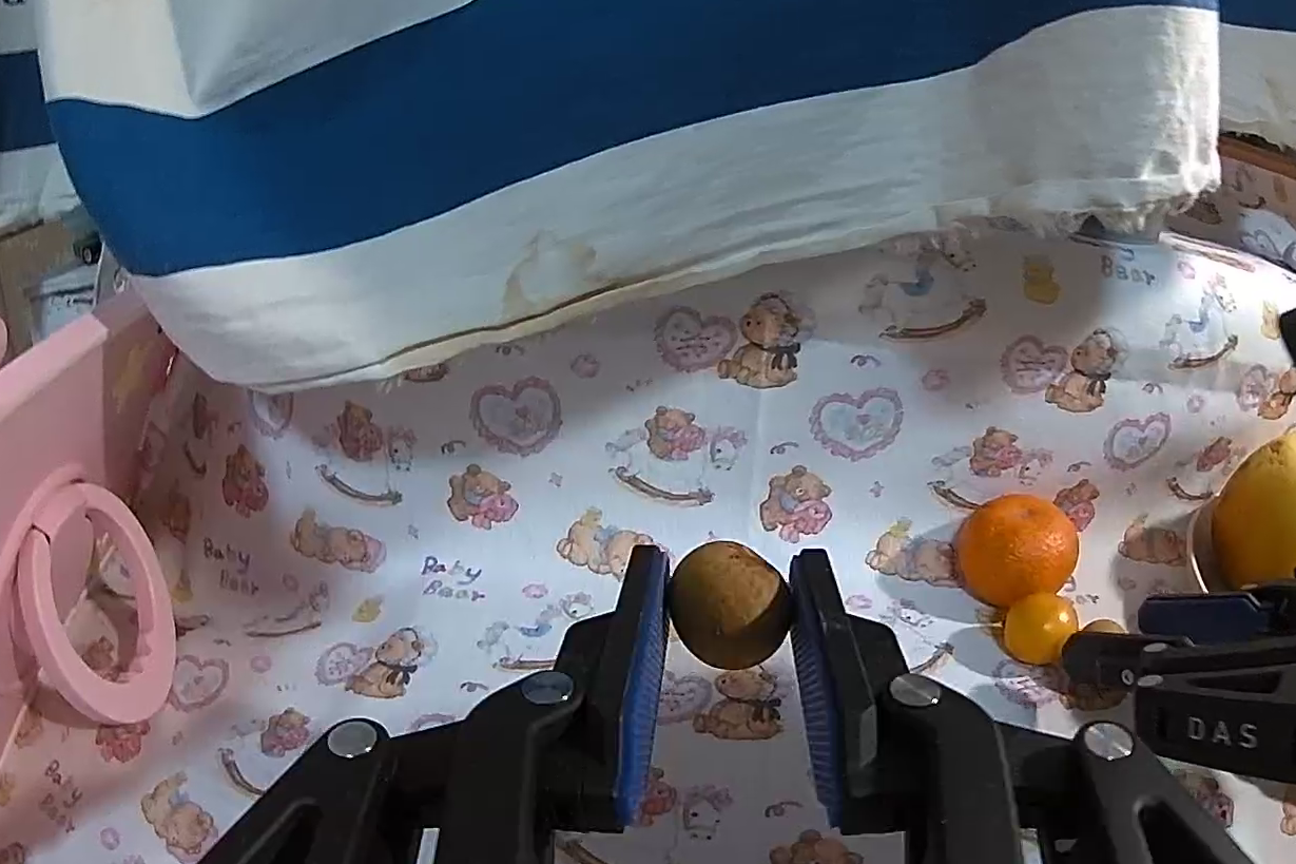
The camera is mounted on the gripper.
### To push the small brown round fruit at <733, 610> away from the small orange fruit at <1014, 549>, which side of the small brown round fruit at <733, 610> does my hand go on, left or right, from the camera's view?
right

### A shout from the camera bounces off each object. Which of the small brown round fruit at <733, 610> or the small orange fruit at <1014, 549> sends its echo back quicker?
the small brown round fruit

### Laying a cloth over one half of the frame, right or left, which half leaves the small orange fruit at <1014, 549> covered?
right

